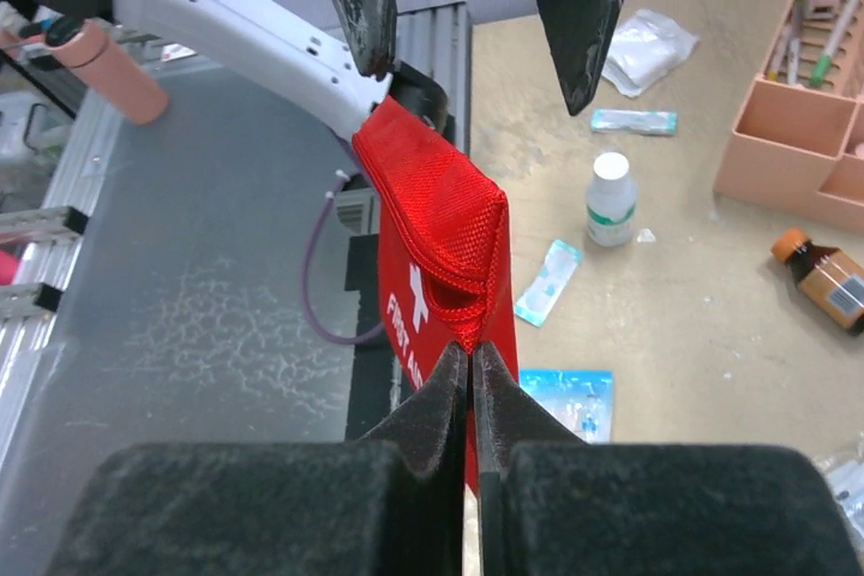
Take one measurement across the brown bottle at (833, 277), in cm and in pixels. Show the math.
True size: about 4.3 cm
Edge pixels: (814, 301), (850, 258)
Size in the image = sqrt((850 - 814)^2 + (301 - 258)^2) = 56 px
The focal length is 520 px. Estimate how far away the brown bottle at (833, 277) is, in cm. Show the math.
Depth = focal length * true size / size in the image = 520 * 4.3 / 56 = 39.9 cm
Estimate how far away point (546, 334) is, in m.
0.494
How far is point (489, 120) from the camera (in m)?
0.611
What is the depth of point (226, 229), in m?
0.617
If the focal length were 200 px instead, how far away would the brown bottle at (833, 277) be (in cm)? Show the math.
Depth = focal length * true size / size in the image = 200 * 4.3 / 56 = 15.4 cm
